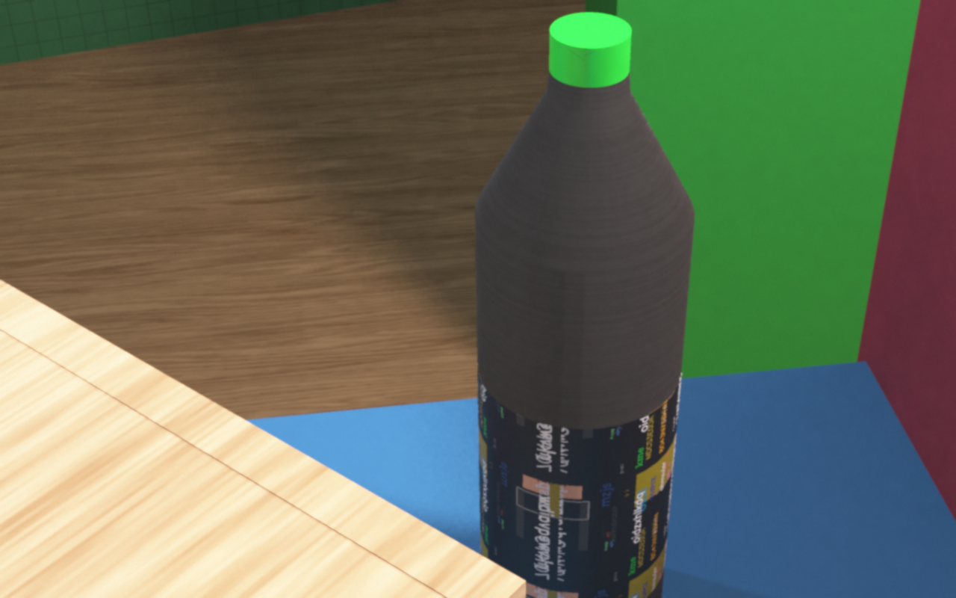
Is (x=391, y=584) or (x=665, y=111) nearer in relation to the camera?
(x=391, y=584)

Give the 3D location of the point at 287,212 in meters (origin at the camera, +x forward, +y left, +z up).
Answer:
(2.471, 0.321, 0.146)

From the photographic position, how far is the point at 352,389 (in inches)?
82.22

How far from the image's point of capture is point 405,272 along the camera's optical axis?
2323 mm

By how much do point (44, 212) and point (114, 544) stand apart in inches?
86.09

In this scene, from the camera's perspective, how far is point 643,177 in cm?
55.3

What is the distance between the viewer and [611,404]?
590 mm

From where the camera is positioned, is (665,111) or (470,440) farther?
(665,111)

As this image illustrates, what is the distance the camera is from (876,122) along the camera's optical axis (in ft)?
5.622

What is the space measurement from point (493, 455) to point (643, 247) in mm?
130

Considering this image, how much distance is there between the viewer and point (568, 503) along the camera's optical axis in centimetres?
62.1

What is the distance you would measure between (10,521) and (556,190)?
0.237 m

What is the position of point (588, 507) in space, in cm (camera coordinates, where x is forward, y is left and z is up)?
(62.2, -4.7, -8.8)

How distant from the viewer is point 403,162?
2601mm

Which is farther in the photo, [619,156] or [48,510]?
[619,156]

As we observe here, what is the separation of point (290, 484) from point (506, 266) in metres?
0.174

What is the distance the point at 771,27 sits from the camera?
1.622m
